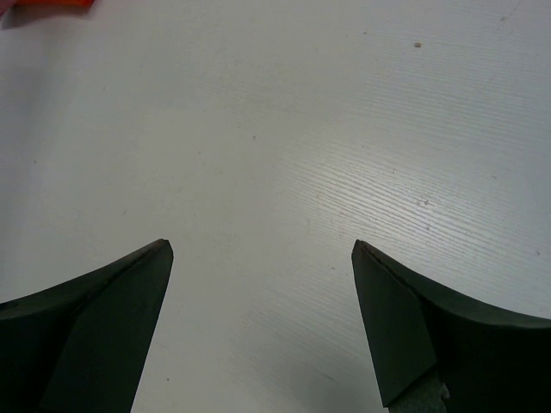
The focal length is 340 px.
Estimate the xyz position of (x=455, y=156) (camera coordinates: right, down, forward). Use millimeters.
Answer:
(159, -49, 296)

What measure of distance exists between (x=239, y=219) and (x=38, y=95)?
1.371 feet

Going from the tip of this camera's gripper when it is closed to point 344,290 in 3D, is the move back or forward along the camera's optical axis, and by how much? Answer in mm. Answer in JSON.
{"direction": "forward", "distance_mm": 158}

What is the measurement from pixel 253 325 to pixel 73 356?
26.6 centimetres

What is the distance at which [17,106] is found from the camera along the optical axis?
21.08 inches

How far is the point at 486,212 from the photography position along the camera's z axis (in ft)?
0.917

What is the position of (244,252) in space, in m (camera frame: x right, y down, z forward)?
(-0.033, 0.042, 0.349)

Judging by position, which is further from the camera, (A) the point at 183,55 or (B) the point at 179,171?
(A) the point at 183,55

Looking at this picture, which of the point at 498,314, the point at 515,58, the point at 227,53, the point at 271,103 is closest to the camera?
the point at 498,314

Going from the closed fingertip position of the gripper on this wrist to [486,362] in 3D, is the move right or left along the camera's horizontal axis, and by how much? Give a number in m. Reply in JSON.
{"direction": "right", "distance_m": 0.042}

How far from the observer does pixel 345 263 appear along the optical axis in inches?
12.27

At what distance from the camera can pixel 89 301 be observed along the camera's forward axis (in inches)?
3.31

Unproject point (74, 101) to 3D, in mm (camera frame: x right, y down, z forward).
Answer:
(-295, -162, 489)

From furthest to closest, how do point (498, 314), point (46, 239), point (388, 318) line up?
1. point (46, 239)
2. point (388, 318)
3. point (498, 314)

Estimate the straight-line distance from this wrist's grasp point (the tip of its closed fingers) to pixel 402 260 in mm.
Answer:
189

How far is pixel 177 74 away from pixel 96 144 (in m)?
0.148

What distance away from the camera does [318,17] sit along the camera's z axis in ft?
1.218

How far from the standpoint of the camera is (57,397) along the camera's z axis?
7.5cm

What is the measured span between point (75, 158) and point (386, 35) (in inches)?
16.74

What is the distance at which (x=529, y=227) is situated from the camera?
0.876 feet

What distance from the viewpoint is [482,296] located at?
0.269 metres

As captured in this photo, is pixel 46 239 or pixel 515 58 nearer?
pixel 515 58

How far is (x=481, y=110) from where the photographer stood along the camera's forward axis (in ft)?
0.969

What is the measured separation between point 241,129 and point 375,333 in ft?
0.993

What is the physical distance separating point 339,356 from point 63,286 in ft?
0.855

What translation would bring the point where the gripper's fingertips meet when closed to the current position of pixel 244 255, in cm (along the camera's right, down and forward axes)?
(-2.5, 2.9, 19.9)

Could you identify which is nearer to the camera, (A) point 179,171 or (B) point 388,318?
(B) point 388,318
